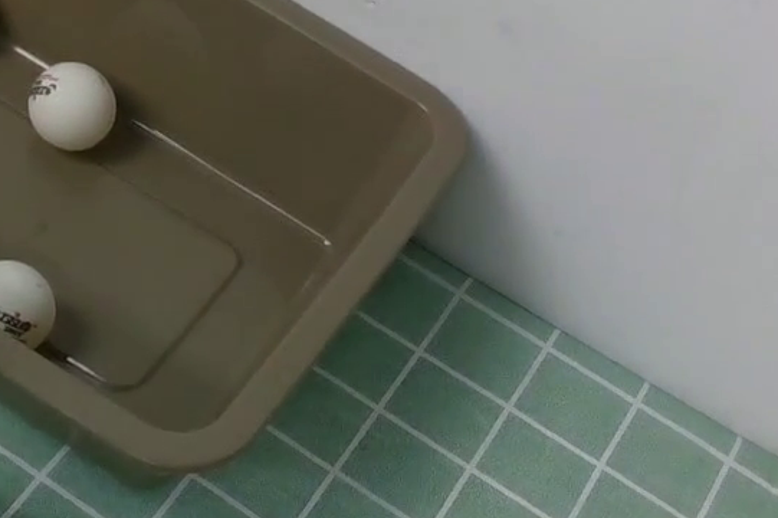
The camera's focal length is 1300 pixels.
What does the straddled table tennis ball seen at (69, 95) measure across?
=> ~40 millimetres.
